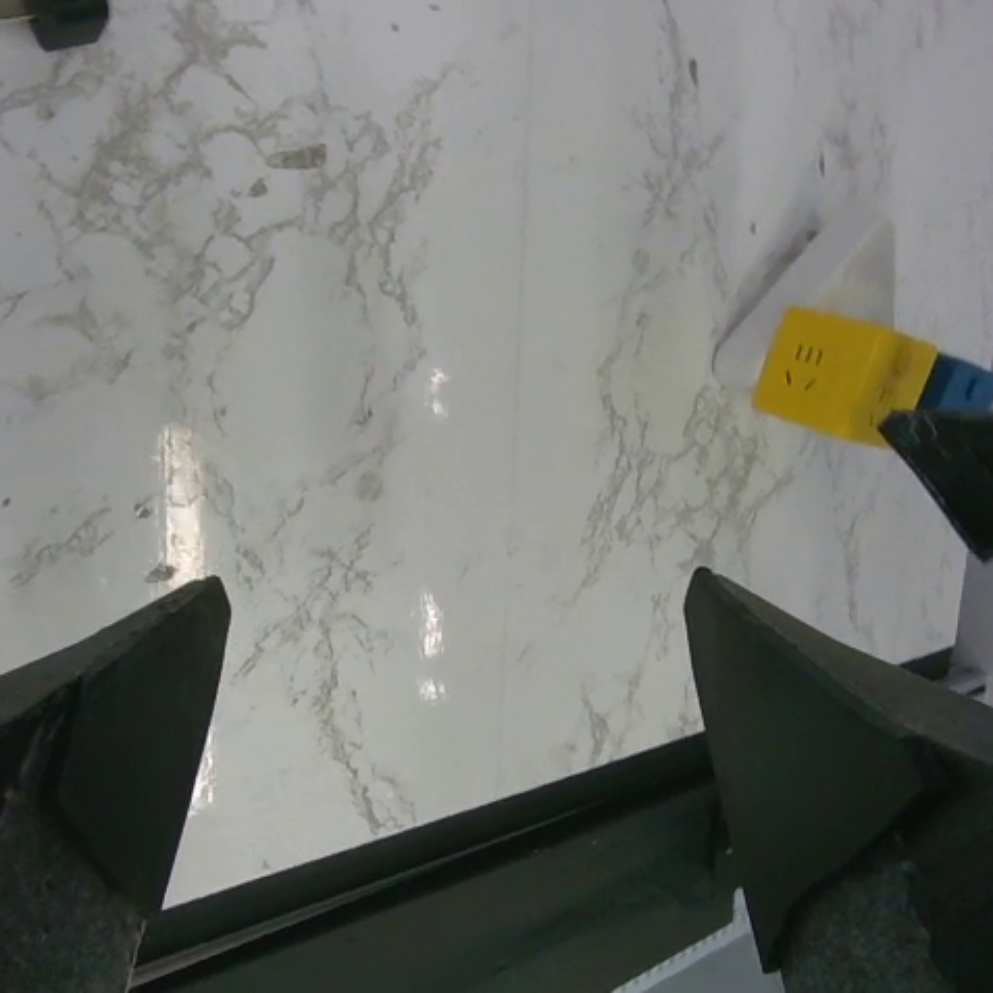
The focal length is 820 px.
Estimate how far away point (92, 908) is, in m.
0.096
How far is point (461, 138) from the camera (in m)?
0.354
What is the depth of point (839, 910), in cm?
8.8
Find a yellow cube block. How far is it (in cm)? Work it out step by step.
Pixel: (835, 373)
Endpoints: (770, 350), (916, 401)
Span in the image = sqrt((916 - 770)**2 + (401 - 350)**2) = 155 px
True span ~ 8.0 cm
Distance from the camera = focal length * true span / span in the image = 820 * 8.0 / 155 = 42.3 cm
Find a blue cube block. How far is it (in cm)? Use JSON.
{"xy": [960, 384], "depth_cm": 45.0}
